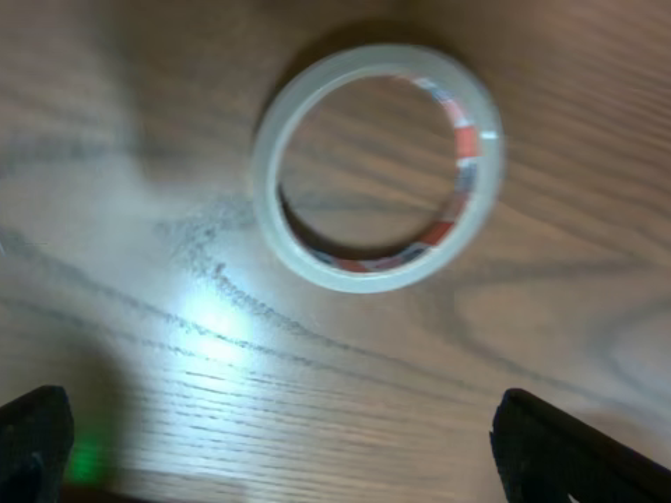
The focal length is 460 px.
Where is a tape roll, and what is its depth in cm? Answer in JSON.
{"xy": [413, 63], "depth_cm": 15.6}
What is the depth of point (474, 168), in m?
0.172
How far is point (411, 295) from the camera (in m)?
0.203
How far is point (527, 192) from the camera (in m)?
0.189
